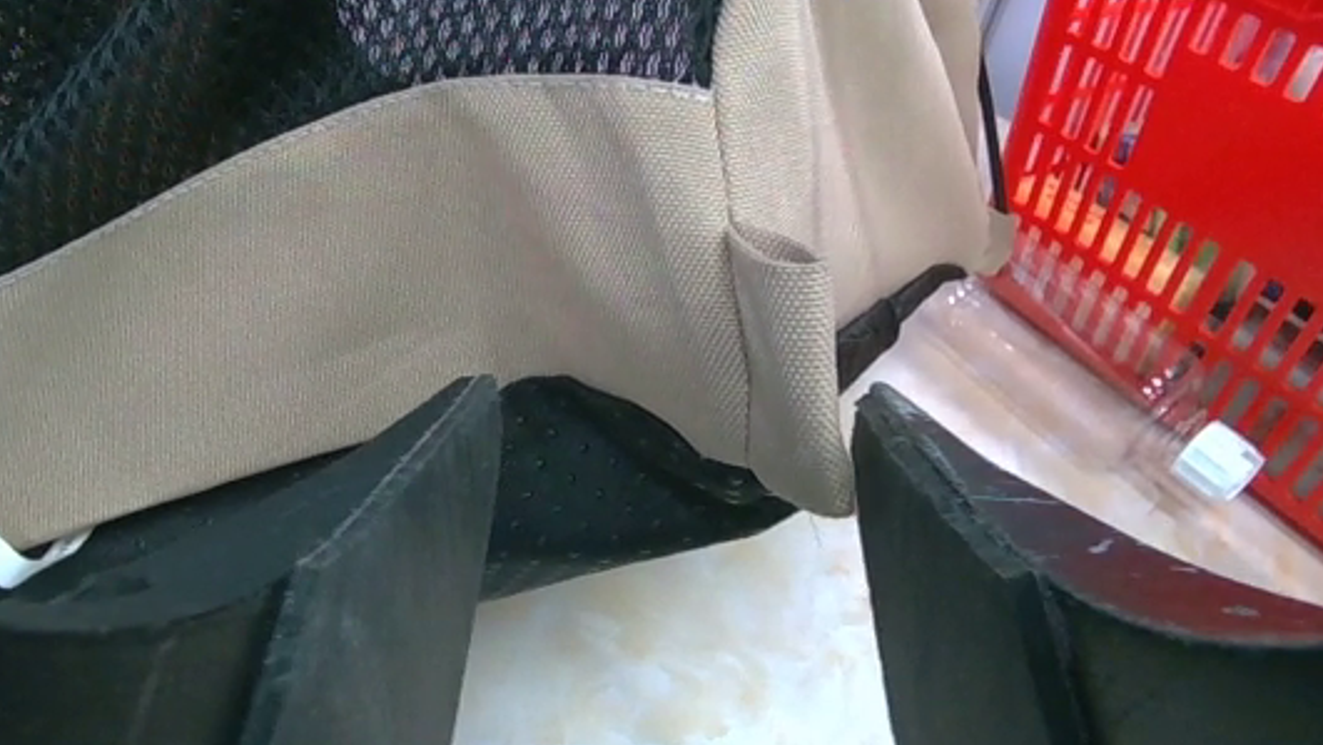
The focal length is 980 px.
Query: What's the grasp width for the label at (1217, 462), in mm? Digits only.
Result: 33
